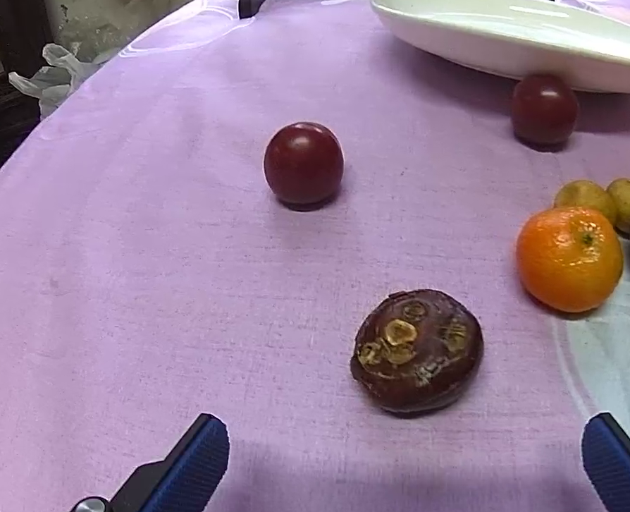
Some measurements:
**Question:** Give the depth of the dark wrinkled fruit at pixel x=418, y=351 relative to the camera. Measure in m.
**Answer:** 0.124 m.

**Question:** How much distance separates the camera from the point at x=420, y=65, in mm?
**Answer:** 295 mm.

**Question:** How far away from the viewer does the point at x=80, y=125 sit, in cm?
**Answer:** 30.6 cm.

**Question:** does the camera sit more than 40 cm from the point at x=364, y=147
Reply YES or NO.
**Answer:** NO.

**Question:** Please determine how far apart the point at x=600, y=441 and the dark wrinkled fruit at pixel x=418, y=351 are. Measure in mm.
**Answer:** 59 mm.

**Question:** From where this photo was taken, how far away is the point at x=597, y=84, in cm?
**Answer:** 19.9 cm.

